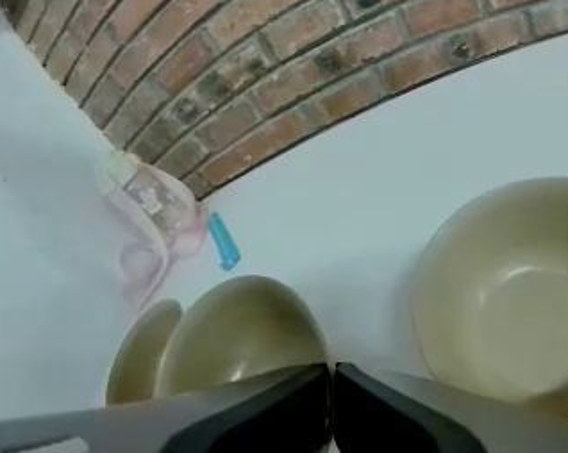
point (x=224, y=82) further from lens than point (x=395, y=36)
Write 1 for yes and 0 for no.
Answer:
1
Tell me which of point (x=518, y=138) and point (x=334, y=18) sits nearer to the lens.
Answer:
point (x=518, y=138)
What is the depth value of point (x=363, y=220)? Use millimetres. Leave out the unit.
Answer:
232
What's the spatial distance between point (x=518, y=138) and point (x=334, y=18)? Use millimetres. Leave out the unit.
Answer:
280
